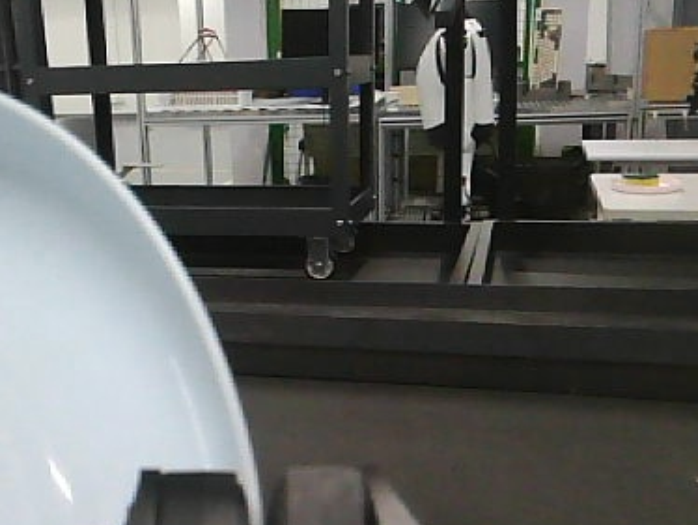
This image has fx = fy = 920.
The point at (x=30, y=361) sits 172 mm from the camera.
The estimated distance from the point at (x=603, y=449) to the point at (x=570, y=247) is 953 mm.
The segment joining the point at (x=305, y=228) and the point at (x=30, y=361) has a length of 1534 mm.
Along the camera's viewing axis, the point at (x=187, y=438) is 161 mm out.
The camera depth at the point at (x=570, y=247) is 1788 mm.
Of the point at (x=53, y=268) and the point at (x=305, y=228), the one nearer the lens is the point at (x=53, y=268).
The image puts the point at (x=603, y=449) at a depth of 873 mm.
